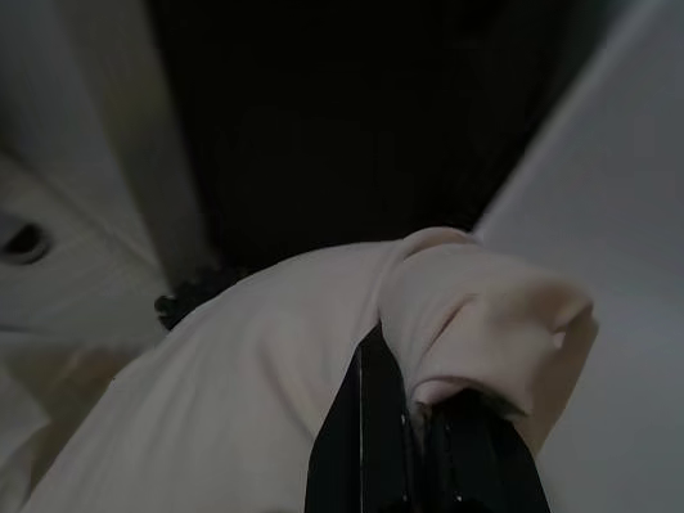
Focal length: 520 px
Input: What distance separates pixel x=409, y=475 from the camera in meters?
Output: 0.07 m.
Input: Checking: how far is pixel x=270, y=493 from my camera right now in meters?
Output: 0.11 m.
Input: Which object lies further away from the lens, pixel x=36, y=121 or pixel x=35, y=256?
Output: Pixel x=35, y=256.
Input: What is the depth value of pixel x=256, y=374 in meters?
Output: 0.13 m.
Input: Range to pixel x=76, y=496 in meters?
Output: 0.18 m.
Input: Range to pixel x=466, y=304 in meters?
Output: 0.08 m.
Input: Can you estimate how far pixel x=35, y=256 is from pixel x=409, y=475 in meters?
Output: 1.08 m.
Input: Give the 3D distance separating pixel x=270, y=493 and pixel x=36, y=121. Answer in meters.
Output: 0.91 m.
